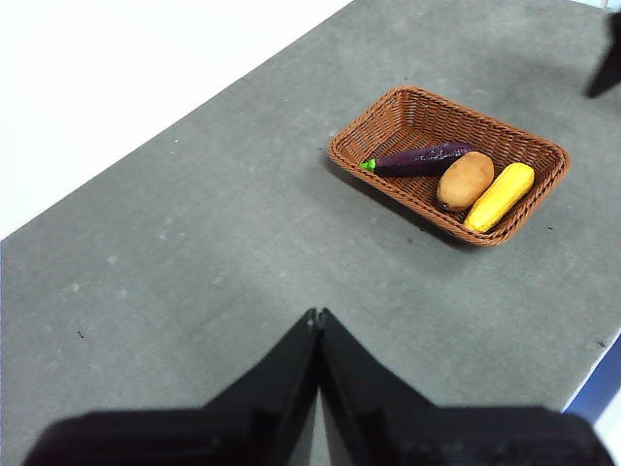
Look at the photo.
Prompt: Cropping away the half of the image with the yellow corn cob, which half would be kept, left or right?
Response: Left

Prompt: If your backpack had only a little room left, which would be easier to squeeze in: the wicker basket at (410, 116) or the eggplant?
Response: The eggplant

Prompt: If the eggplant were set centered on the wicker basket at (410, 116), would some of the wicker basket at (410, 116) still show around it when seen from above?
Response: Yes

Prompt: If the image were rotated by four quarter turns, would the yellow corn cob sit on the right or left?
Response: Right

